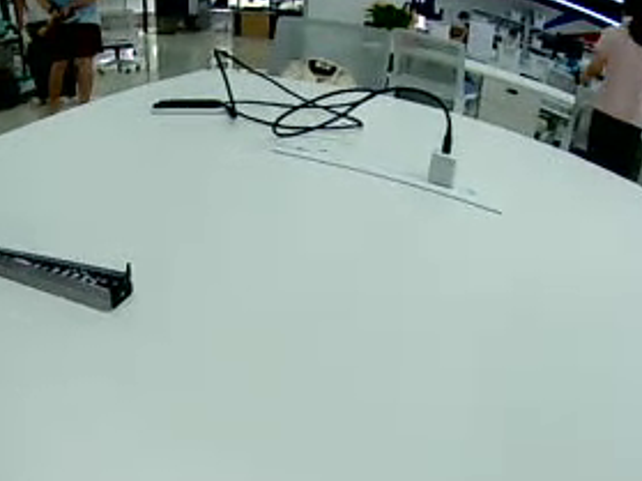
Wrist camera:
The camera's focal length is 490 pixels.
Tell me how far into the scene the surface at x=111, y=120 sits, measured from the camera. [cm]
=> 74.5 centimetres
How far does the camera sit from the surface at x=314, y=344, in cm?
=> 31.1 centimetres
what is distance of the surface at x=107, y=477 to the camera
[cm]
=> 19.5 centimetres
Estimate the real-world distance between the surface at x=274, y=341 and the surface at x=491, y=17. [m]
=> 6.640 metres
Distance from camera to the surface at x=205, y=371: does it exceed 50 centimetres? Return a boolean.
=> False
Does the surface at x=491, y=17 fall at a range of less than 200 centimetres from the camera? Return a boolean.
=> False
